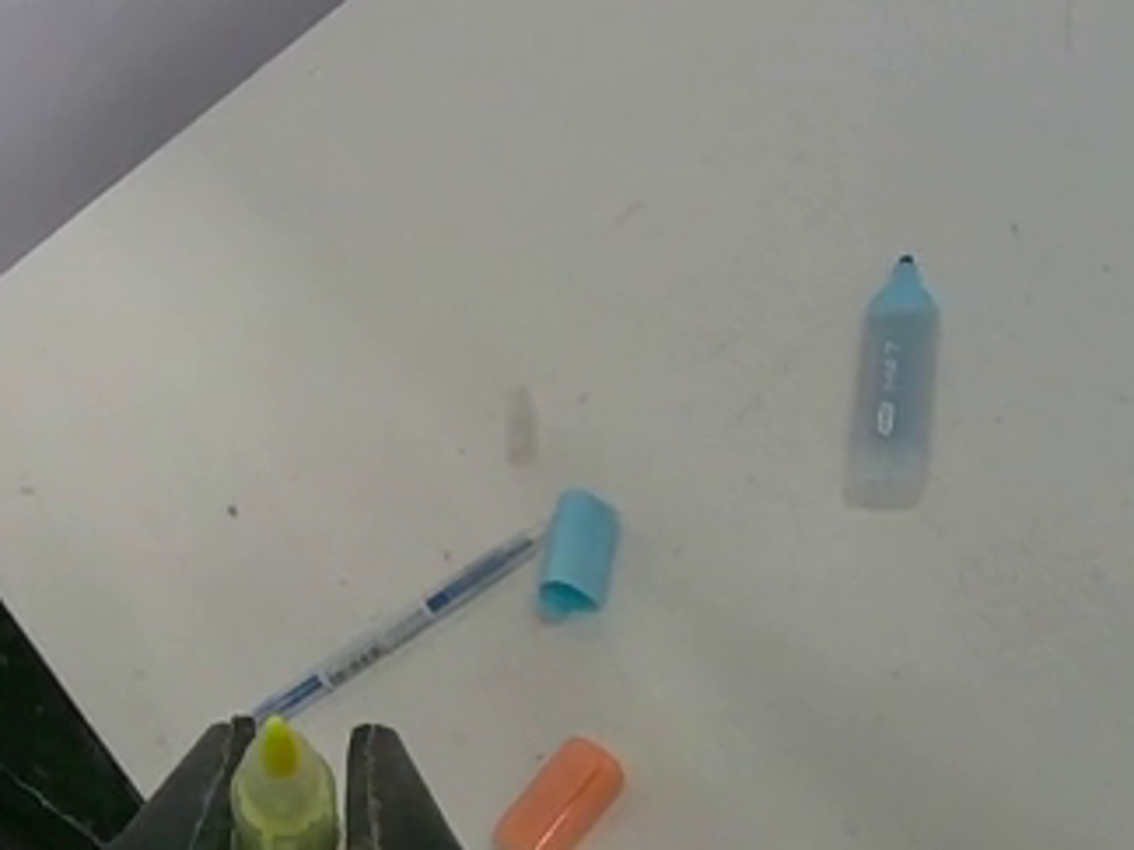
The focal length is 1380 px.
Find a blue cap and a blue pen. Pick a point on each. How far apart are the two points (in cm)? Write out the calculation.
Blue cap: pixel (586, 529), depth ≈ 48.2 cm
Blue pen: pixel (890, 452), depth ≈ 45.5 cm
Gap across the image ≈ 10.0 cm
Depth gap = 48.2 − 45.5 = 2.7 cm
Straight-line distance = √(gap across the image² + depth gap²) = √(10.0² + 2.7²) = 10.4 cm
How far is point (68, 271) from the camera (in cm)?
71.3
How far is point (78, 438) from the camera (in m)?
0.643
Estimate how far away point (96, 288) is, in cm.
69.6
